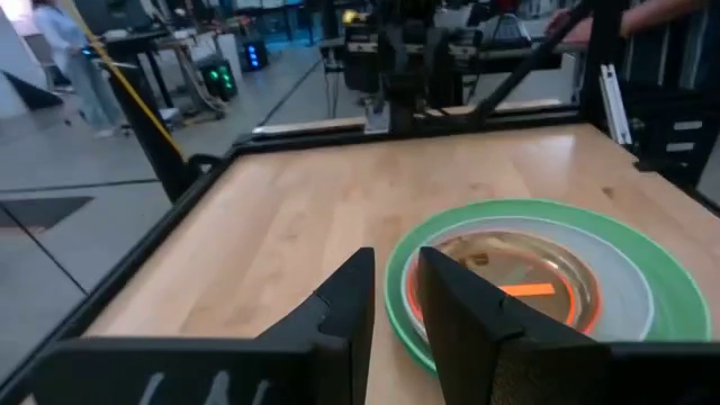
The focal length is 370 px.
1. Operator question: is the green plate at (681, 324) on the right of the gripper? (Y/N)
Y.
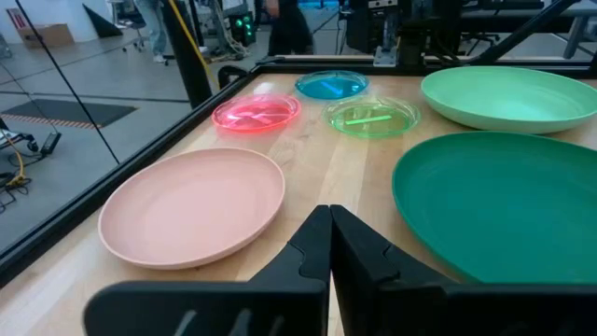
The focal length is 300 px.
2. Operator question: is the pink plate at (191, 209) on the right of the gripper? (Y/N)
N.
